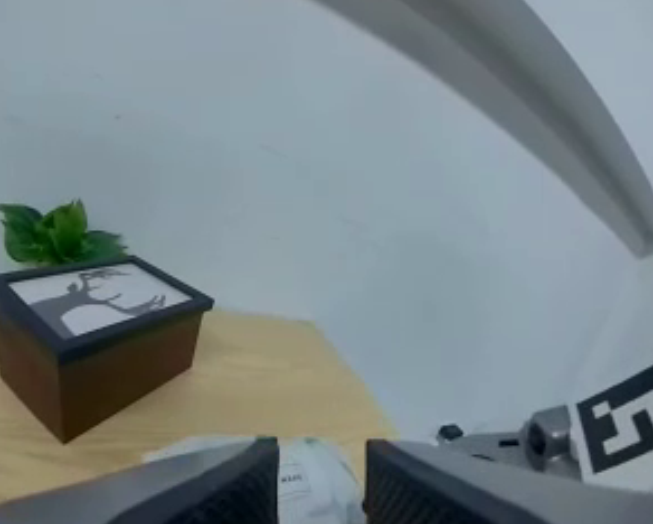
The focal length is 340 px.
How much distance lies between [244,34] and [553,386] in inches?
71.40

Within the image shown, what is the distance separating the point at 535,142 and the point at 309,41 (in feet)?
2.200

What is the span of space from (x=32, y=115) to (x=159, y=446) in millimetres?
518

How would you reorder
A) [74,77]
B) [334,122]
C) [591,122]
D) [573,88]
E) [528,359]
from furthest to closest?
[528,359] > [591,122] > [573,88] > [334,122] > [74,77]

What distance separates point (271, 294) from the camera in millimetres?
668

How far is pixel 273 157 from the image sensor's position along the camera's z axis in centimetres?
58.0

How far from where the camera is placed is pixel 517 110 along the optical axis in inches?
29.93

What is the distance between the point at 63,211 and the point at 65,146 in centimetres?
10.7

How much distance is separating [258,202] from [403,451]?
1.794 ft

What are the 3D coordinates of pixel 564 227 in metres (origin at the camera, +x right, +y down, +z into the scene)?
(0.803, -0.123, 1.000)

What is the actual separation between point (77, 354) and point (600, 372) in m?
2.432

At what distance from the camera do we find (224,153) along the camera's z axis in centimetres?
54.6

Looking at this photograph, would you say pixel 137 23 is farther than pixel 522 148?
No

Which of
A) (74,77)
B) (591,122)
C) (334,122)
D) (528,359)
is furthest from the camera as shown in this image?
(528,359)

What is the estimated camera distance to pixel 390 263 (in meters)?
0.753

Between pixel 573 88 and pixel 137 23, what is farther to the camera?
pixel 573 88

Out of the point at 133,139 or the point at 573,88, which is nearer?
the point at 133,139

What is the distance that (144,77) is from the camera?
1.500ft

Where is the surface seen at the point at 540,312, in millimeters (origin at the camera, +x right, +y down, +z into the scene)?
(778, 179, 1100)

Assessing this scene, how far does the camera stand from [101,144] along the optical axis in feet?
1.530

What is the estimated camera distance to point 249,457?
3.74 inches

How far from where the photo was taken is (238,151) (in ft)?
1.815

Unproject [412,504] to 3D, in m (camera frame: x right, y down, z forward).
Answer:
(0.024, 0.068, 0.080)
